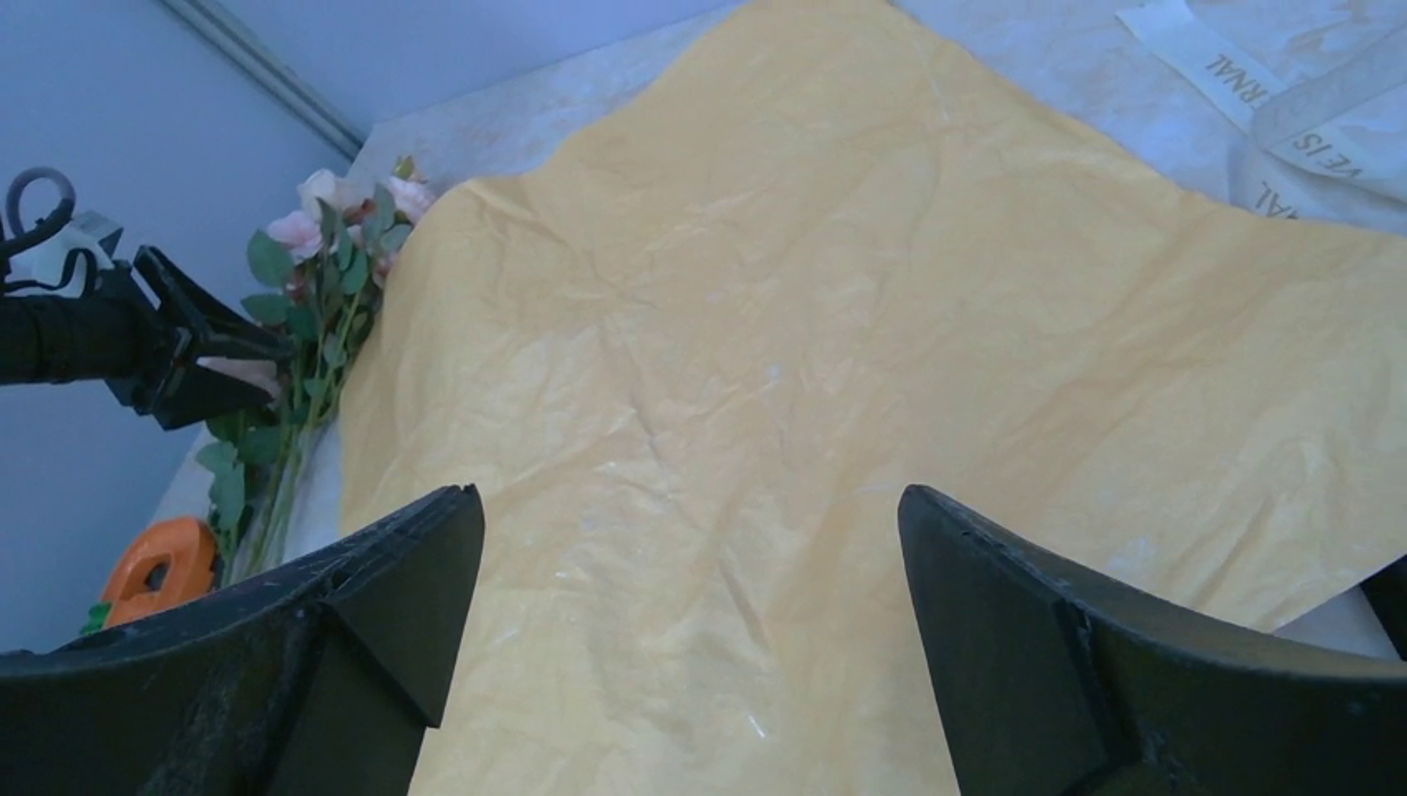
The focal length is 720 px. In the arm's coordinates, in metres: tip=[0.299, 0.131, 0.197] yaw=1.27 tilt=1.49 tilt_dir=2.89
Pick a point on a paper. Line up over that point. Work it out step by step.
Paper: at (837, 286)
Spot straight below the gripper: (918, 688)
Offset right in the image ≈ -0.005 m
Offset up in the image ≈ 0.209 m
Image right, in the arm's axes = (cos(yaw), sin(yaw)) = (cos(1.27), sin(1.27)) = (0.296, 0.955)
Image up, in the arm's axes = (-sin(yaw), cos(yaw)) = (-0.955, 0.296)
Move = offset right × image right + offset up × image up = -0.005 × (0.296, 0.955) + 0.209 × (-0.955, 0.296) = (-0.201, 0.057) m
Goal = tip + move = (0.299, 0.131) + (-0.201, 0.057) = (0.098, 0.188) m
Length of the move = √((-0.201)² + 0.057²) = 0.209 m
Already lined up (within 0.02 m)? 0.209 ≥ 0.02, so no
